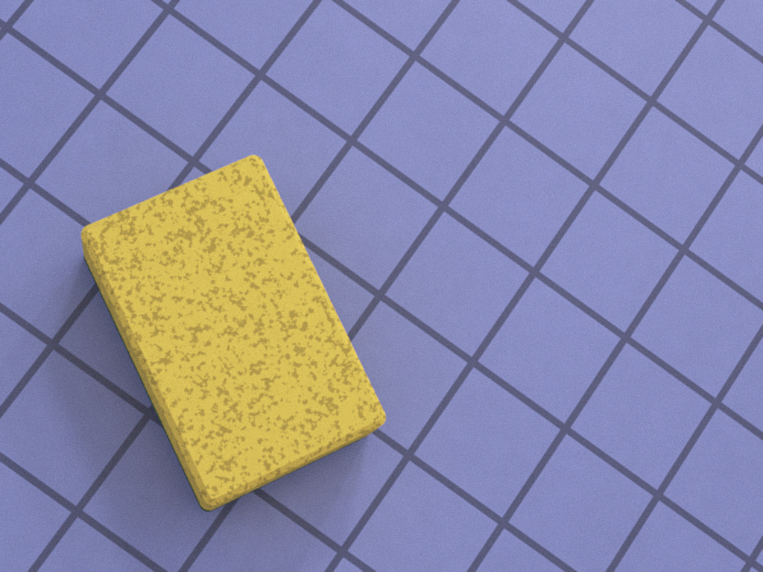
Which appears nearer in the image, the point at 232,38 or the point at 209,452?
the point at 209,452

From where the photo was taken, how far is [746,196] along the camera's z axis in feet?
1.982

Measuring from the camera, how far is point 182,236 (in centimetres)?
52.9

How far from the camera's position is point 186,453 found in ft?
1.695

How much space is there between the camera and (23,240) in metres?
0.559

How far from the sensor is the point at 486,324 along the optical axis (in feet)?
1.899

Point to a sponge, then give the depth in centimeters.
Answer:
(231, 331), 52.6 centimeters

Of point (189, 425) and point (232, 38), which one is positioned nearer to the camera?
point (189, 425)

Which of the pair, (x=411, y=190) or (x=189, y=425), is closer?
(x=189, y=425)

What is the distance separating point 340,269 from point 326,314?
4.6 centimetres

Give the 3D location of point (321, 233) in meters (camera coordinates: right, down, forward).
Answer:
(-0.022, -0.019, 0.576)

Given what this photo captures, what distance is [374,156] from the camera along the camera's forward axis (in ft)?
1.919

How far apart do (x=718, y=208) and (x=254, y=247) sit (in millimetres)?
183

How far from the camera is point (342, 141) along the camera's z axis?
0.584 metres

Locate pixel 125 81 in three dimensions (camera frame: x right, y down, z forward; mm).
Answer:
(-92, -74, 576)

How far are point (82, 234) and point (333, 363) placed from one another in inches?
3.66

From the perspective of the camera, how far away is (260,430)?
0.521 m

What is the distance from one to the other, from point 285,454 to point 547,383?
11.0 cm
